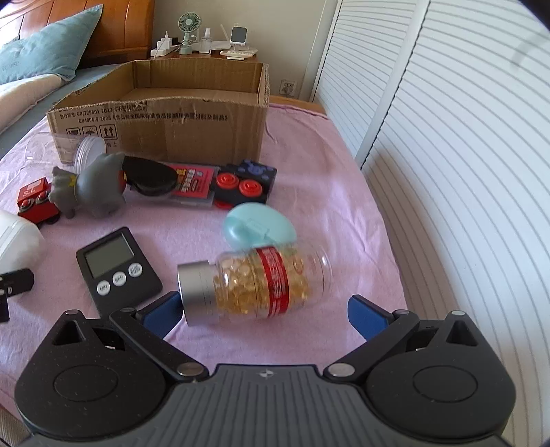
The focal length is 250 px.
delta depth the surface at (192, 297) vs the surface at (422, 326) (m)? 0.053
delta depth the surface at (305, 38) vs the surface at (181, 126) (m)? 0.788
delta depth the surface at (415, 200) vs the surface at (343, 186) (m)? 0.165
